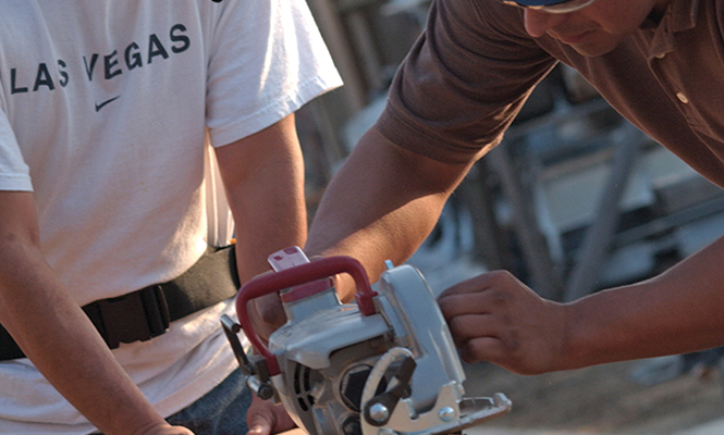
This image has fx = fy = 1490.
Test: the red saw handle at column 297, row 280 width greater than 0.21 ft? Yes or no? Yes.
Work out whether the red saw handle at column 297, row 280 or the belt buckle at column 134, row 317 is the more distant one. The belt buckle.
